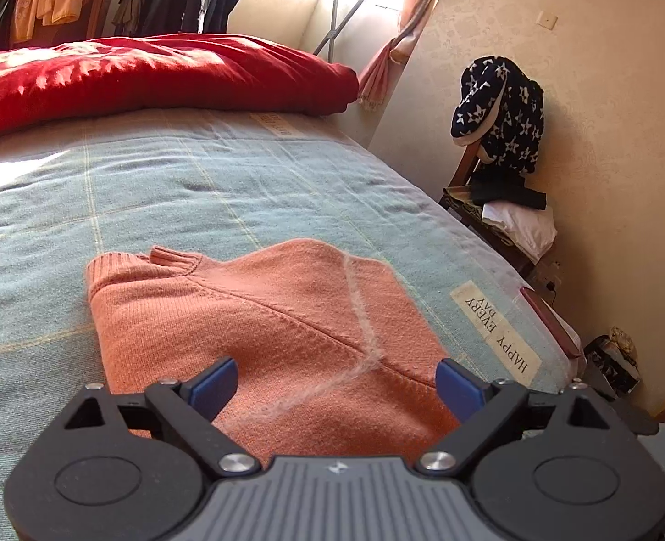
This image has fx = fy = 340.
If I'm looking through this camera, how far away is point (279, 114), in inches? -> It's 29.7 inches away.
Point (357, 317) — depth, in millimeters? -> Close to 256 millimeters.
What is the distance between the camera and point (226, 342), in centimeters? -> Estimated at 19.6 centimeters.
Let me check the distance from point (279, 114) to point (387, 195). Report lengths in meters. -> Looks like 0.365 meters.
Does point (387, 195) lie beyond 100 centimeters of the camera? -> no
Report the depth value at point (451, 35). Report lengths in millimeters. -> Its depth is about 1354 millimeters.
